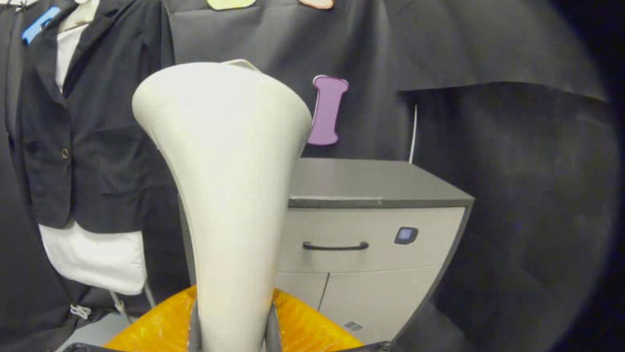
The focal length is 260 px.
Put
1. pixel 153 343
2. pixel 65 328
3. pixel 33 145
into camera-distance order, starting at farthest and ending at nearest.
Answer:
pixel 65 328 > pixel 33 145 > pixel 153 343

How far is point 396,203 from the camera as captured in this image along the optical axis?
422 millimetres

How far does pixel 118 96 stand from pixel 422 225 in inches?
25.10

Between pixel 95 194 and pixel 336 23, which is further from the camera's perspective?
pixel 336 23

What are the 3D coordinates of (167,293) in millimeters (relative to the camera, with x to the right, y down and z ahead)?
(-553, 555, 835)

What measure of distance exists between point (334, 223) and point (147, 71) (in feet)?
1.596

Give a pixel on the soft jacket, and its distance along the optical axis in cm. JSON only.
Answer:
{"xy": [92, 123], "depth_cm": 36.2}

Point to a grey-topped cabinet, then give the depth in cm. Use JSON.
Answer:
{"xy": [372, 184], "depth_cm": 49.9}

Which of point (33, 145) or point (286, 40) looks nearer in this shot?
point (33, 145)

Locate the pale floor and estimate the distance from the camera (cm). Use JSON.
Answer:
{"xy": [92, 338], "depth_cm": 68.9}

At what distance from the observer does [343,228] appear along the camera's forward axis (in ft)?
1.387

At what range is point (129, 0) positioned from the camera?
0.353 metres

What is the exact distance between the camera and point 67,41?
0.308m

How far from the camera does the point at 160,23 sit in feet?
1.354

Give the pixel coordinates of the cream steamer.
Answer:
[226, 212]

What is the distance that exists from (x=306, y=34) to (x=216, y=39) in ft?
1.060

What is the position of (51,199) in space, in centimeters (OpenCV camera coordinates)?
(-55.9, 5.8, 35.3)

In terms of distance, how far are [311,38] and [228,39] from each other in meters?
0.303

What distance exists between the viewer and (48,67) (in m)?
0.299

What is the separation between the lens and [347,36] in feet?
2.830

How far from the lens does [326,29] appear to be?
33.18 inches
